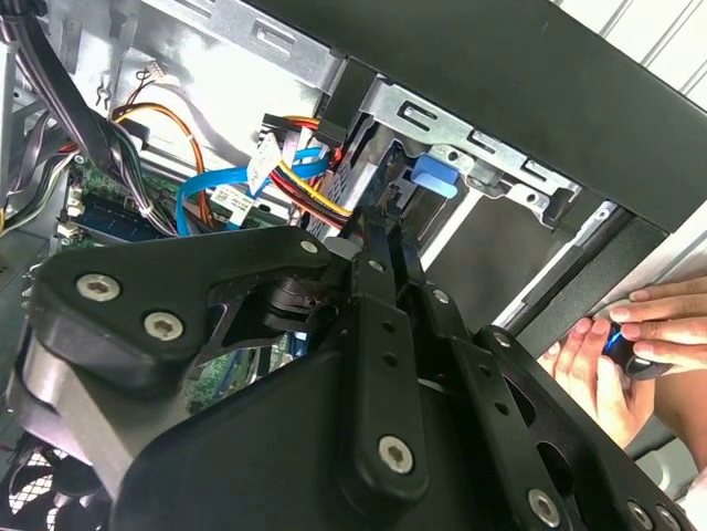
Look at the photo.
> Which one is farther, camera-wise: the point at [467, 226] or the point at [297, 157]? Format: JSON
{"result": "point at [467, 226]"}
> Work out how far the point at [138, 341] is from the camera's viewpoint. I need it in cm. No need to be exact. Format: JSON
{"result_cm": 6}
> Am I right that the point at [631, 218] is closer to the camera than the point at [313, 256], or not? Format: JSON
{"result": false}
